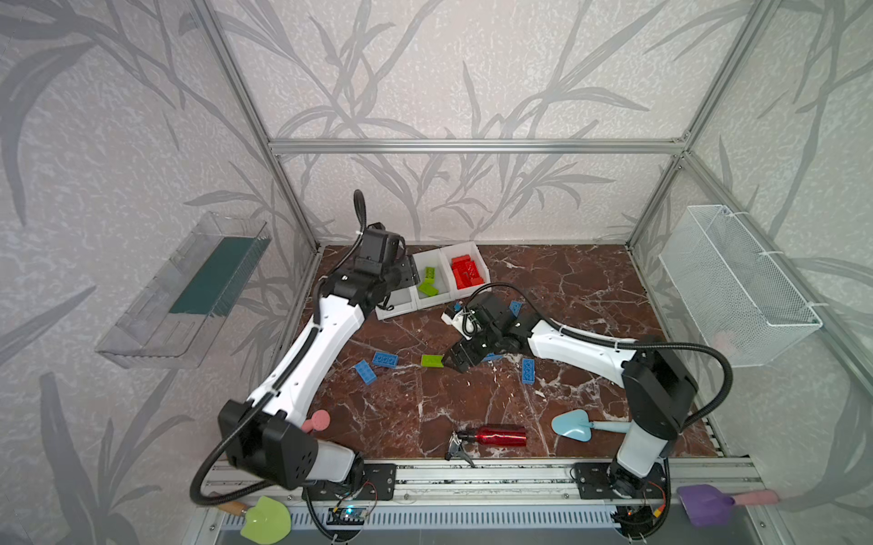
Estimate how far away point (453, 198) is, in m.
1.131
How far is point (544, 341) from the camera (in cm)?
59.1
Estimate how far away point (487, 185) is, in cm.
109.4
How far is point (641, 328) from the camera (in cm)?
100.9
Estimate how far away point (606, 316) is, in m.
1.036
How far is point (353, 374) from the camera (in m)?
0.918
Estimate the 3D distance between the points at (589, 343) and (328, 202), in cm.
94.9
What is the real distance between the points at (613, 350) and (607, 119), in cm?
70.9
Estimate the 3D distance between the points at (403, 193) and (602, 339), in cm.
79.7
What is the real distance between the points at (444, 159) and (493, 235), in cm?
35.2
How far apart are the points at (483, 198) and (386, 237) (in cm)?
61.2
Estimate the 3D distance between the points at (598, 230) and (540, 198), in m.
0.284
